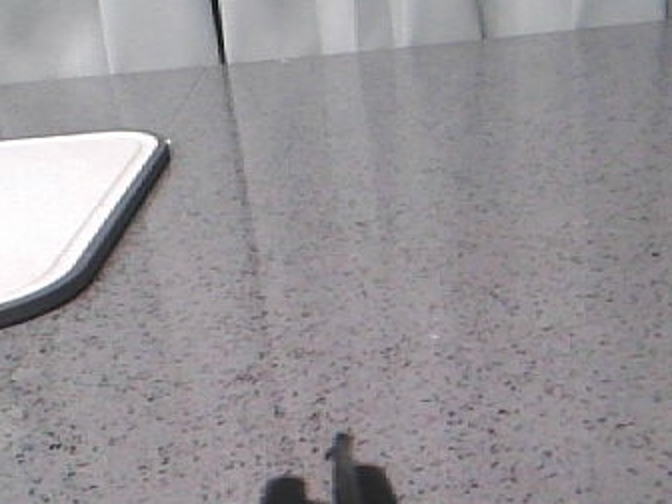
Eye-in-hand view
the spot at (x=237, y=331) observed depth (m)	0.361
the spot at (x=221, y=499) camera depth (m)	0.269
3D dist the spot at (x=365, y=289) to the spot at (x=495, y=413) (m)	0.100
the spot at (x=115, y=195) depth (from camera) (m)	0.488
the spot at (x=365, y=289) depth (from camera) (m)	0.382
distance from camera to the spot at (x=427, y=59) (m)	0.726
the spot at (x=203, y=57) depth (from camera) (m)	0.783
